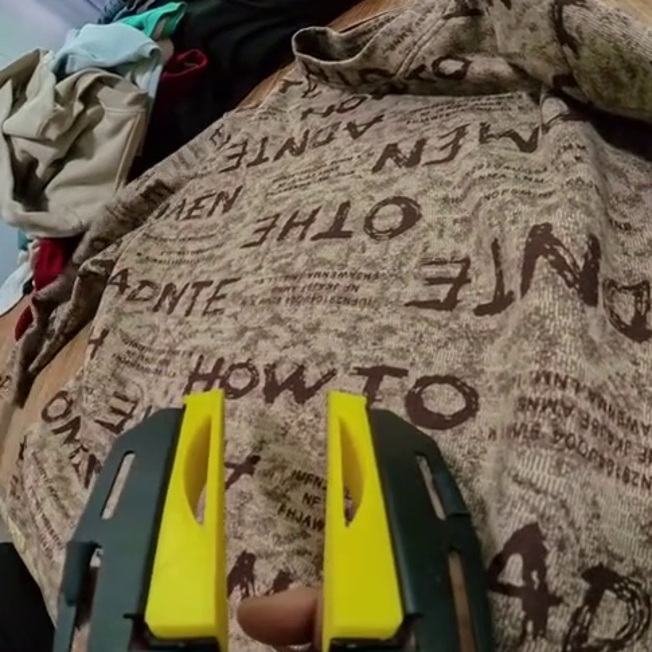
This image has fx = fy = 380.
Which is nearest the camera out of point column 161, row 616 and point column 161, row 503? point column 161, row 616
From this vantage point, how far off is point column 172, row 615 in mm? 48mm
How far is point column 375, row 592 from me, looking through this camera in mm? 58mm
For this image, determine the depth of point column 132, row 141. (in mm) 465mm
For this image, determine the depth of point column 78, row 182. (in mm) 454mm
